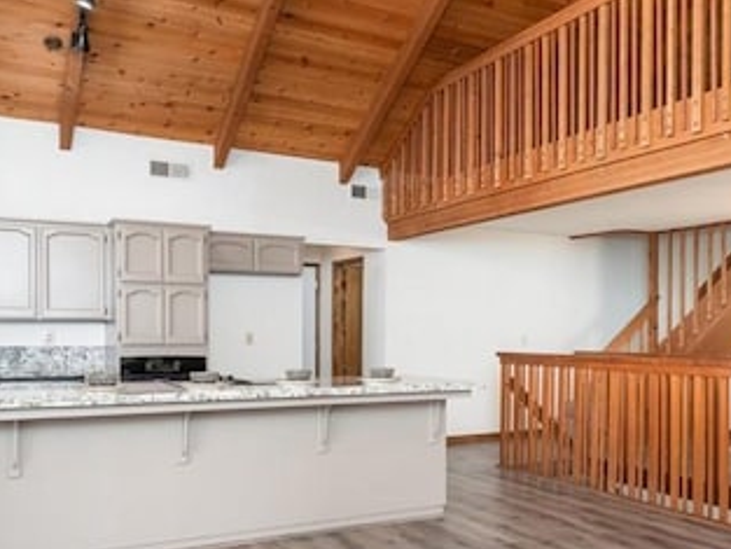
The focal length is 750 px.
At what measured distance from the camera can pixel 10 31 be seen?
20.8 feet

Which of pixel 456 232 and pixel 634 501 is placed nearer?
pixel 634 501

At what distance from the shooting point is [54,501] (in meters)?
4.13

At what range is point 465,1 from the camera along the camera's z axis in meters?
6.67

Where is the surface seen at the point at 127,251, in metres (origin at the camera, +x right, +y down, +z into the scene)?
(-2.01, -0.18, 6.86)

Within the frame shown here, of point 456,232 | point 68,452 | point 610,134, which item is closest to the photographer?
point 68,452

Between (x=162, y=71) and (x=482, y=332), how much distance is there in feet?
14.3

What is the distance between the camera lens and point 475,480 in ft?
20.8

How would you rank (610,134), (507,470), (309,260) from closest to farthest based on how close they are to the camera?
(610,134) → (507,470) → (309,260)

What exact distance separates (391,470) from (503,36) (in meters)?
4.28

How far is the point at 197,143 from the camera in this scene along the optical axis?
25.4 ft

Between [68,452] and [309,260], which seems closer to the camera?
[68,452]

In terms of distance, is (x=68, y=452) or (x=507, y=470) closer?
(x=68, y=452)

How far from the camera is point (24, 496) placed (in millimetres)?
4077

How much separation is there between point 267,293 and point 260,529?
11.4ft

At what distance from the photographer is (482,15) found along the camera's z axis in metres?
6.83

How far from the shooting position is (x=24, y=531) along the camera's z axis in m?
4.07

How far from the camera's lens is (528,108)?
19.9 ft

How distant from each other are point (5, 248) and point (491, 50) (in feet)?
14.4

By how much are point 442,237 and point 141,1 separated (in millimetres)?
3774

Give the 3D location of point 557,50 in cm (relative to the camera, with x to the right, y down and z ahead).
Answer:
(152, -174, 589)

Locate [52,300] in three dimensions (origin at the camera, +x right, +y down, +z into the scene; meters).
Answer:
(-2.57, 0.24, 6.70)

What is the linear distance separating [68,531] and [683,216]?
551 centimetres
